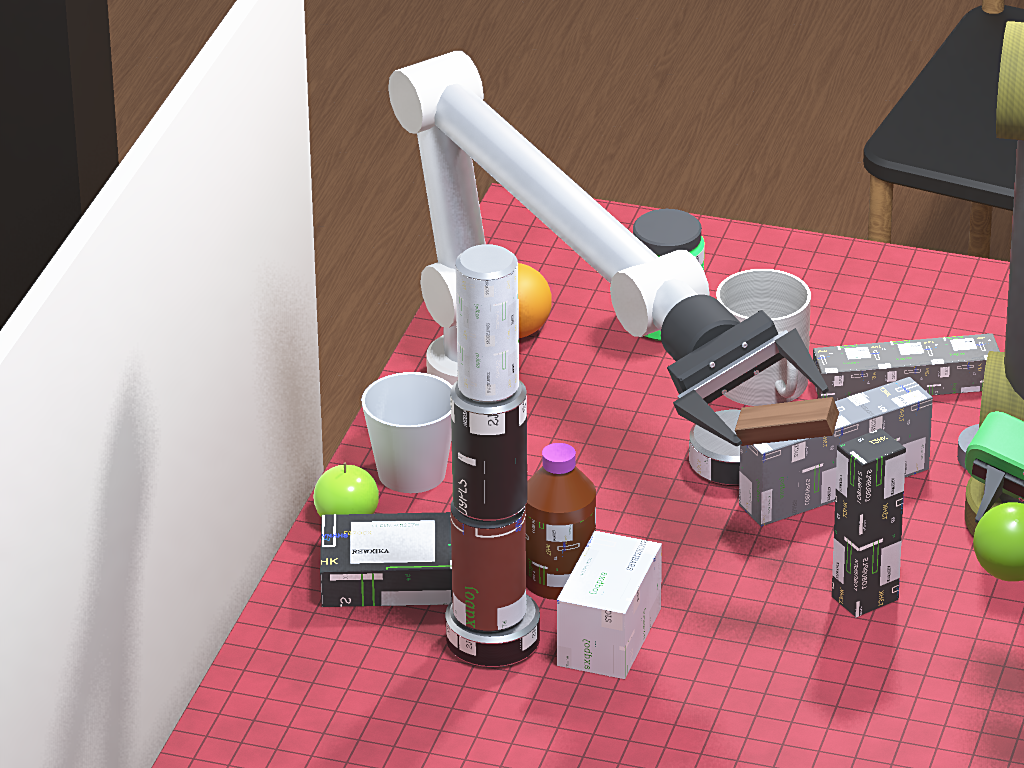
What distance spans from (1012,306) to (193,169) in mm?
858

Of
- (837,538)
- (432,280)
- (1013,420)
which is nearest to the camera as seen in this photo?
(1013,420)

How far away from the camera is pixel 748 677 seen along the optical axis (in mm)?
4019

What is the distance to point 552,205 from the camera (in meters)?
4.157

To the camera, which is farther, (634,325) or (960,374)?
(960,374)

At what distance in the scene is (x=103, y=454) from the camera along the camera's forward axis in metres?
4.295

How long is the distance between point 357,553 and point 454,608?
13.0cm

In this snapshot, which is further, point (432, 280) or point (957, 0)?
point (957, 0)

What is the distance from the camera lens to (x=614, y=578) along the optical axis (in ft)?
13.182

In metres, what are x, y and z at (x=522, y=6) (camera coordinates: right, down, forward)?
(0.015, -0.552, 6.577)

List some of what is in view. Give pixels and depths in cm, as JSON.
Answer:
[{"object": "box", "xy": [903, 361], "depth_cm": 436.4}, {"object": "can", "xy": [488, 571], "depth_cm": 397.7}]

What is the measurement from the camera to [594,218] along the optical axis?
4136 millimetres

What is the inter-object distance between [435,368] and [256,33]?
0.419 metres

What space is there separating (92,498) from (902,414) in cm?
77.3

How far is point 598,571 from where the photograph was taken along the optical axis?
4.027 meters

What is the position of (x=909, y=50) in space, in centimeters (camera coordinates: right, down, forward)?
(57.1, -47.9, 646.0)

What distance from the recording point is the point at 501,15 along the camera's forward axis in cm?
655.6

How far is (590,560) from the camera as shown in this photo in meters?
4.040
